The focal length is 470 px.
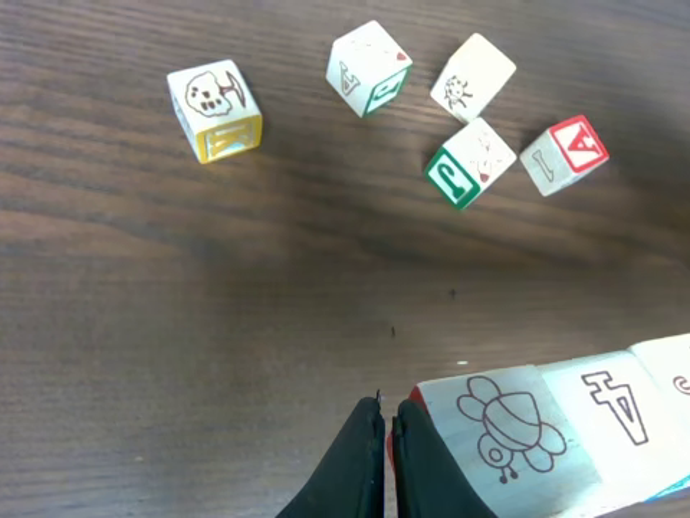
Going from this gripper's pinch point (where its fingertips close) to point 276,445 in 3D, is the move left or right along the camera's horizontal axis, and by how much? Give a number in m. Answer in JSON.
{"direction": "left", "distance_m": 0.037}

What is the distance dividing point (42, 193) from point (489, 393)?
0.205 meters

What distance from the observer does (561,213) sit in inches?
10.38

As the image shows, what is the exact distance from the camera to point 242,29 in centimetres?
25.6

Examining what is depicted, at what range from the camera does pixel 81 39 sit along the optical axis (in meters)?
0.236

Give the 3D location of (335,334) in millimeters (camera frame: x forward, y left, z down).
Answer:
(218, 4, 35)

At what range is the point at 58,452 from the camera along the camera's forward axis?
18.6cm

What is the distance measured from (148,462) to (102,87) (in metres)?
0.170

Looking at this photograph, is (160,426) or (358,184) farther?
(358,184)

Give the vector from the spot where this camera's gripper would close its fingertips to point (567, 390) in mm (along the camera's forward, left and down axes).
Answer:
(4, -41, -4)

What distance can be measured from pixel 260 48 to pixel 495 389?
225mm

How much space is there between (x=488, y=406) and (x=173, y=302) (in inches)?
6.10

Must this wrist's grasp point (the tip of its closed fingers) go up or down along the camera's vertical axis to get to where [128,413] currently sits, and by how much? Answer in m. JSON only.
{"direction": "down", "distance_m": 0.028}

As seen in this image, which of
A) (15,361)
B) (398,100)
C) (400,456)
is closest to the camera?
(400,456)

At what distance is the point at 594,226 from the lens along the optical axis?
0.266 m

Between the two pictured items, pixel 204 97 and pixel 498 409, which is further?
pixel 204 97

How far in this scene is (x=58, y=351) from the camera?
0.196 metres

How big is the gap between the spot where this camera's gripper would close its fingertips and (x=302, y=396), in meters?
0.119

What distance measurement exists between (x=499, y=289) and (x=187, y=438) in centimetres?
16.2

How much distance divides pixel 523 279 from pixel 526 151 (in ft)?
0.248

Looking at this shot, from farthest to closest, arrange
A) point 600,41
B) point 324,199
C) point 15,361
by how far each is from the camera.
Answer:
1. point 600,41
2. point 324,199
3. point 15,361

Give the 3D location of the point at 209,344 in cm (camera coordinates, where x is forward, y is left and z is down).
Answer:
(20.7, 5.7, 3.7)

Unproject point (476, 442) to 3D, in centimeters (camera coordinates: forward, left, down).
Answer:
(8.8, -2.5, 3.5)

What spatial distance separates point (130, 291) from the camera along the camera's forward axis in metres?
0.207

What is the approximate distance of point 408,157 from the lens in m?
0.253

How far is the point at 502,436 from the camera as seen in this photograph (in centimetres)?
8.9

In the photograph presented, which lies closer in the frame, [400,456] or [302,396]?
[400,456]
